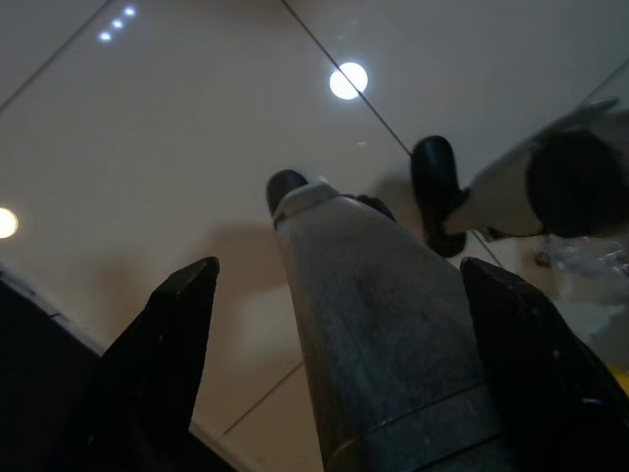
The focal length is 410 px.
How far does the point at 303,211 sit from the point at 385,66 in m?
0.397

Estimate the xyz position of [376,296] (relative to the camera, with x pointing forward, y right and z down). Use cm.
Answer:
(13.5, 2.1, 2.0)

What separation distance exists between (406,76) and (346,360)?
57.1 centimetres

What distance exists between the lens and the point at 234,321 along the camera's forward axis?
0.624 m

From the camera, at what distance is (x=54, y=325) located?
1.958 ft

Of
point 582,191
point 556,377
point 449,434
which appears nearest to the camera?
point 556,377

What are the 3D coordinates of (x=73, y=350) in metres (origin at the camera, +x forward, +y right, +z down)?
(0.606, -0.364, 0.174)

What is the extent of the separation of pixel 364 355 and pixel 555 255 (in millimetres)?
642

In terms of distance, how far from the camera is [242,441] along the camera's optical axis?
658mm

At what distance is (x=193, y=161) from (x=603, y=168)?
1.607 ft

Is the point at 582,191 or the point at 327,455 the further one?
the point at 582,191

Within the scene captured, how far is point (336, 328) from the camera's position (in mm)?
132

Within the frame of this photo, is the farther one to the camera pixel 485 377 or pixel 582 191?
pixel 582 191

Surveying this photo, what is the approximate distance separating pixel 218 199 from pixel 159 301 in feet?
1.740

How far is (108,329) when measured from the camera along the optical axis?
1.999 ft

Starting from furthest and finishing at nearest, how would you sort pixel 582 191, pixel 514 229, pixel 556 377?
pixel 514 229
pixel 582 191
pixel 556 377

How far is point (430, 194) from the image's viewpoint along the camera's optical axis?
60.1cm

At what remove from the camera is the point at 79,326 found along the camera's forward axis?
0.600 m

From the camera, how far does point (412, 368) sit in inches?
4.15

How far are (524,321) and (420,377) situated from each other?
3.4 cm

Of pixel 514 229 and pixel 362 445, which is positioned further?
pixel 514 229

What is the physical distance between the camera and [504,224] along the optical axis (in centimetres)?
38.1

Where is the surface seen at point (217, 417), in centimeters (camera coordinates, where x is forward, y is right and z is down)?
(64.7, -15.6, 29.1)
